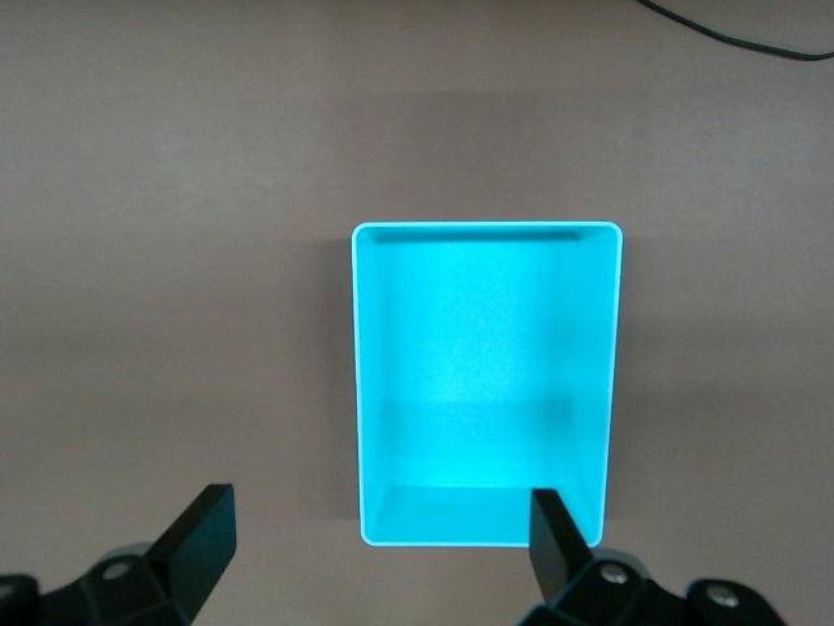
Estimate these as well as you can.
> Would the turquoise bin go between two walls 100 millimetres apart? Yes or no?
No.
